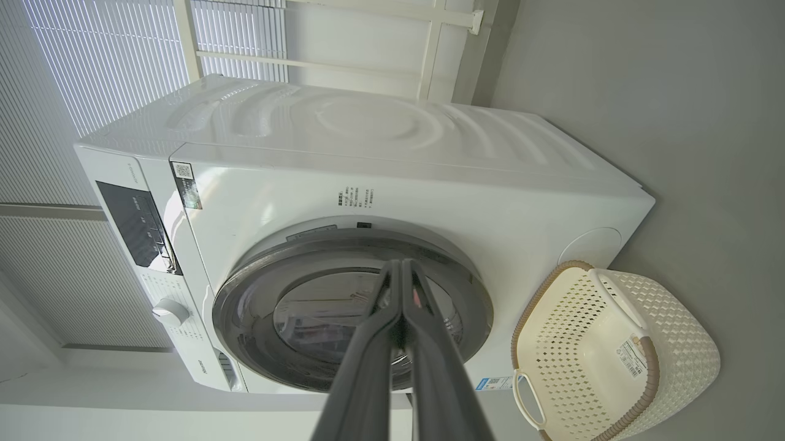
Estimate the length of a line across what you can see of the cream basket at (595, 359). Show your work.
Real size ≈ 31.6 cm
Edges: (527, 420), (669, 293)
Size in the image = √((669 − 527)² + (420 − 293)²) = 191 px
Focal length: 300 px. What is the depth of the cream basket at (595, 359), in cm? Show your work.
Depth = focal length × real size ÷ size in the image = 300 × 31.6 ÷ 191 = 49.6 cm
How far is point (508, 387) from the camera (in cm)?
80.7
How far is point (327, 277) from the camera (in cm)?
47.7
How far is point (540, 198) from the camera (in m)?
0.439
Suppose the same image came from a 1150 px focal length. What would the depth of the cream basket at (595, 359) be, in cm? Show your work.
Depth = focal length × real size ÷ size in the image = 1150 × 31.6 ÷ 191 = 190.3 cm
